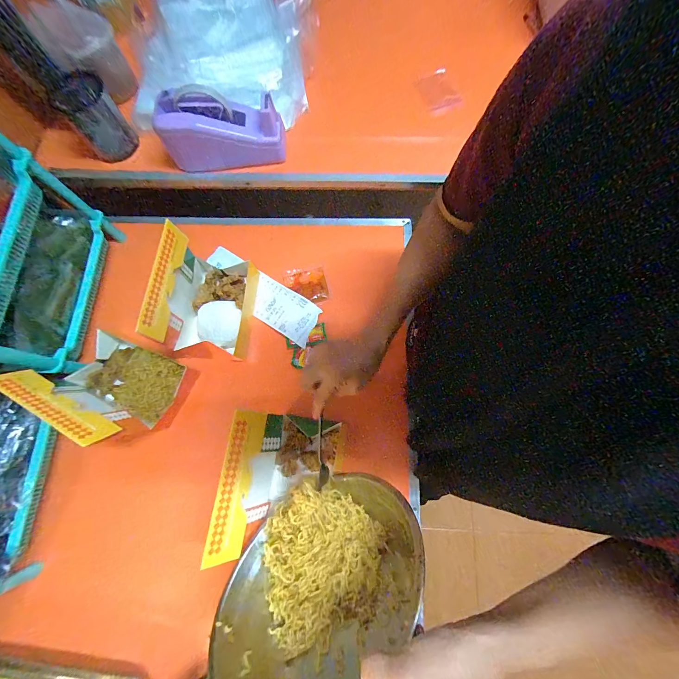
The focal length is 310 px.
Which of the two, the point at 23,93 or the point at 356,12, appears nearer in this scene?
the point at 23,93

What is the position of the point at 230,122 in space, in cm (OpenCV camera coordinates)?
(-17.3, -34.6, 48.8)

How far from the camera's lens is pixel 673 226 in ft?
0.914

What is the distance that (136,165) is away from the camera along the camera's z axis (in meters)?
0.550

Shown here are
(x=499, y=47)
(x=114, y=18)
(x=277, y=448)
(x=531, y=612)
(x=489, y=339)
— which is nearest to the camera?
(x=531, y=612)

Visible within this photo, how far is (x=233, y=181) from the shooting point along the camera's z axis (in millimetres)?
546

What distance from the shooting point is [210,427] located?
1.836ft

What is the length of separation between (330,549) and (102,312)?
0.588 metres

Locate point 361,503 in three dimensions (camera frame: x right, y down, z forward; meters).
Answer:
(0.029, 0.213, 0.398)

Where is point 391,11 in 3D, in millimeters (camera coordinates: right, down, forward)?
(119, -754, 705)

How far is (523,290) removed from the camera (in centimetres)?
36.6

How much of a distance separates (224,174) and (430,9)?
64.8 cm

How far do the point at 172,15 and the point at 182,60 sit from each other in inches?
2.51

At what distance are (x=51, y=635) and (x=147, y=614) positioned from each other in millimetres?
194

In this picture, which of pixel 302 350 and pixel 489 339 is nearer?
pixel 489 339

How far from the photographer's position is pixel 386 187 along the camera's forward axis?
56.2 centimetres

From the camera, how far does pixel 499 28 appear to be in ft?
2.497

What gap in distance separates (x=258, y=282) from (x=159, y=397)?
26.9cm

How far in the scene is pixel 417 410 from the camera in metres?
0.449

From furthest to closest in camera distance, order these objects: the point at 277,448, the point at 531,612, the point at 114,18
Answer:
the point at 114,18 > the point at 277,448 > the point at 531,612

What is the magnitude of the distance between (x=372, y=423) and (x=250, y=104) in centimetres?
58.2

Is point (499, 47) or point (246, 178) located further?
point (499, 47)

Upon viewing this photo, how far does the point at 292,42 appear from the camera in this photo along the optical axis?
0.539 meters
